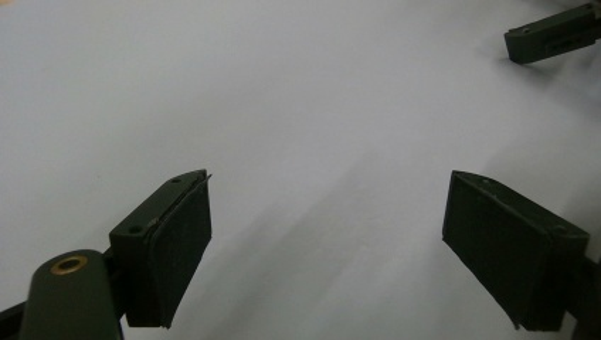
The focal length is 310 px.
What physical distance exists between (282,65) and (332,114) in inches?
1.67

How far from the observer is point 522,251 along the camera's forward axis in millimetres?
69

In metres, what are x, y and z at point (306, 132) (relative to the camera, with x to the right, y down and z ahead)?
(0.003, -0.020, 0.159)

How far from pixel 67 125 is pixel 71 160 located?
0.021 m

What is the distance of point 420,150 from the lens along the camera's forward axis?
16.0cm

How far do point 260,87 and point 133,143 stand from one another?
70mm

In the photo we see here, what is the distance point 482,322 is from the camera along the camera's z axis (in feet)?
0.410

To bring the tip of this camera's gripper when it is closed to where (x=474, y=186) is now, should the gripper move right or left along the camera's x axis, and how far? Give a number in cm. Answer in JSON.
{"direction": "right", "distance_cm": 3.8}

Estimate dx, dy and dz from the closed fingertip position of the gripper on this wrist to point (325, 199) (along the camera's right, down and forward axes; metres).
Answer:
(0.002, 0.006, 0.030)

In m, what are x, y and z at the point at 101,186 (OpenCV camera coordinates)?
(-0.089, 0.007, 0.137)

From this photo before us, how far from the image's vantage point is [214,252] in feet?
0.422

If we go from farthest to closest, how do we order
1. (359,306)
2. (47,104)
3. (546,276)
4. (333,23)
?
(333,23)
(47,104)
(359,306)
(546,276)

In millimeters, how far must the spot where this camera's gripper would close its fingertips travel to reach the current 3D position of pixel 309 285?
42

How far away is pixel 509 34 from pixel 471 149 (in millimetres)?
83

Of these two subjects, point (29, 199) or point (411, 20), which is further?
point (411, 20)

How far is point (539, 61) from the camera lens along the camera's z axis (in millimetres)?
199

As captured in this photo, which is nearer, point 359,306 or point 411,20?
point 359,306

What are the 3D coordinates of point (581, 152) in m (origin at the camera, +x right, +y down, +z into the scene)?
(0.155, -0.010, 0.169)

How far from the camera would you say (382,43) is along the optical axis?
0.195 metres

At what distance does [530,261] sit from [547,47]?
0.173 meters

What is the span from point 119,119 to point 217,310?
0.105 meters

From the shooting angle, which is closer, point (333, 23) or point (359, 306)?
point (359, 306)

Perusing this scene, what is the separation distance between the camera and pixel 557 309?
0.219ft

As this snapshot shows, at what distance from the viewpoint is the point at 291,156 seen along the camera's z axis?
0.152 meters

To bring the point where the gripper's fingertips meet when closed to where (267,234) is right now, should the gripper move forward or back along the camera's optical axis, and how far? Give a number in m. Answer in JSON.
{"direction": "forward", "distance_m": 0.020}

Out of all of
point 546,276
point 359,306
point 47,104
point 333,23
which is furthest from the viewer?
point 333,23

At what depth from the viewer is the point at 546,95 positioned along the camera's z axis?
186 mm
